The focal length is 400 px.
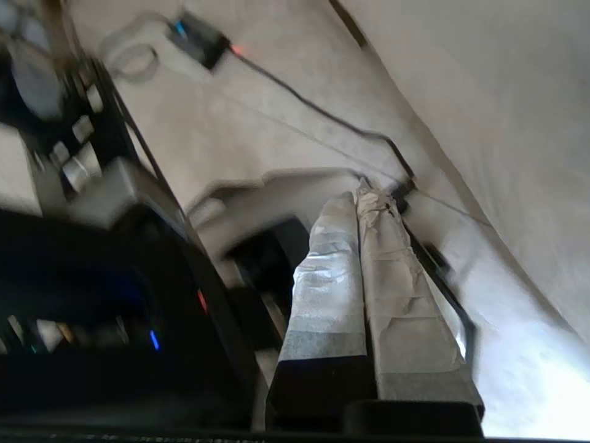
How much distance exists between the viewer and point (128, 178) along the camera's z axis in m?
0.398

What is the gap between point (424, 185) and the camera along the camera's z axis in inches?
28.05

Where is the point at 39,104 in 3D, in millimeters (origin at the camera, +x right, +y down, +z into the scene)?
(-284, -130, 458)

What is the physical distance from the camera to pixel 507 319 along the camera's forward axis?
0.585m

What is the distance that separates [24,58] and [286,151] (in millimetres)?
563

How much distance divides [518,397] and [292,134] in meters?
0.689

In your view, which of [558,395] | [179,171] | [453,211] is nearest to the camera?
[558,395]

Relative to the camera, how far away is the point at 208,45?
1104 millimetres

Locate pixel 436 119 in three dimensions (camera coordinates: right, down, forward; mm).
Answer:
(123, -89, 336)

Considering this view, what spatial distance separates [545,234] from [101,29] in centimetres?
169.5

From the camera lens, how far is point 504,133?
0.239 meters

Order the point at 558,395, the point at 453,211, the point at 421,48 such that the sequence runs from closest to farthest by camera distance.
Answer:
1. the point at 421,48
2. the point at 558,395
3. the point at 453,211

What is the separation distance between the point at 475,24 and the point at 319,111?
0.696 metres

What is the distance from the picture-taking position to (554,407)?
0.531 m

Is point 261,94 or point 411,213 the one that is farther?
point 261,94

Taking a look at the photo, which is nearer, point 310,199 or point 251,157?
point 310,199

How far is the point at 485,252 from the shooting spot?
2.033ft

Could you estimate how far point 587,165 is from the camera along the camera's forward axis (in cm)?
19.1

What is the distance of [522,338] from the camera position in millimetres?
569

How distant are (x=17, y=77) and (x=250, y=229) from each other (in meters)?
0.320

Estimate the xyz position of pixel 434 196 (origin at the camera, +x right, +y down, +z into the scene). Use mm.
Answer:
(251, -45, 689)

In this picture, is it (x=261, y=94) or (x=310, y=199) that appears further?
(x=261, y=94)

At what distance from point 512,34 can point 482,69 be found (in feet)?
0.090
